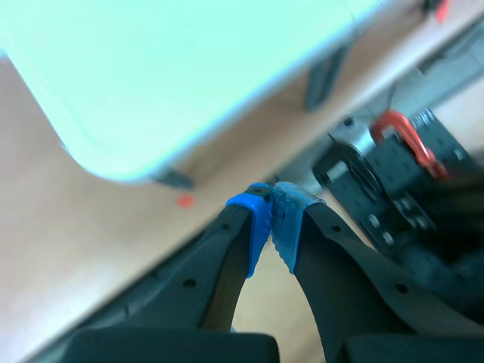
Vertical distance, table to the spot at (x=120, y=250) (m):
0.00
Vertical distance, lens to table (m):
0.42
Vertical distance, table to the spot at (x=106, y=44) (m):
0.18
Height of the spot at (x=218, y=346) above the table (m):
0.37
